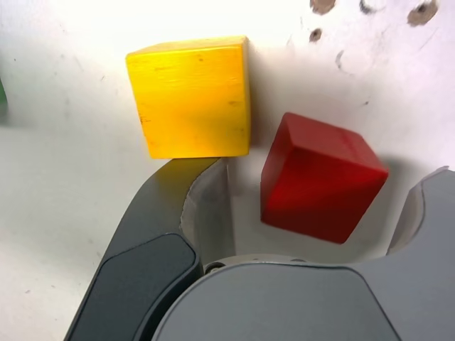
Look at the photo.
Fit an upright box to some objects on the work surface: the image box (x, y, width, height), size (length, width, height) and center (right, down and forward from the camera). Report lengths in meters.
- red cube: [261, 113, 127, 131]; [0.041, 0.041, 0.039]; [0.039, 0.001, 0.130] m

